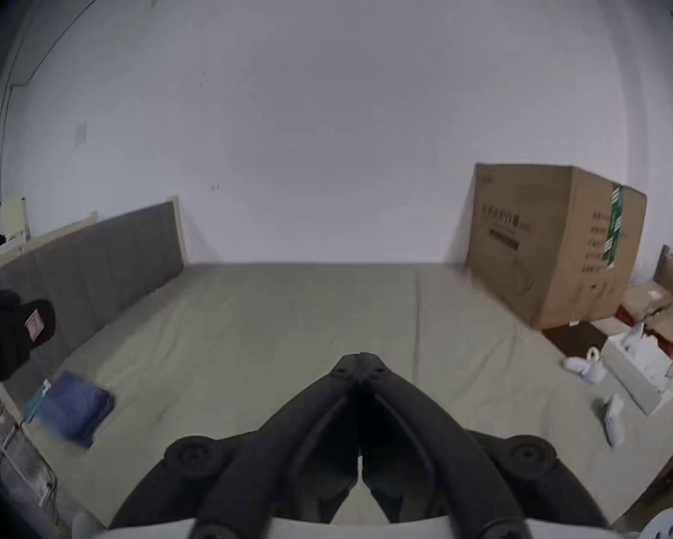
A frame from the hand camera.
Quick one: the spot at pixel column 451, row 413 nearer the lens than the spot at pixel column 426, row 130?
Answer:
yes
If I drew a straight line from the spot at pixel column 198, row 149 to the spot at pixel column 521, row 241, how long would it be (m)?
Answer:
That's roughly 1.446 meters.
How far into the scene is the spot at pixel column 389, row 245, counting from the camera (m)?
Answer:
Looks like 1.103 meters.
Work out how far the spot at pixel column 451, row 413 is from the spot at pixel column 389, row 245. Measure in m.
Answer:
roughly 0.826 meters
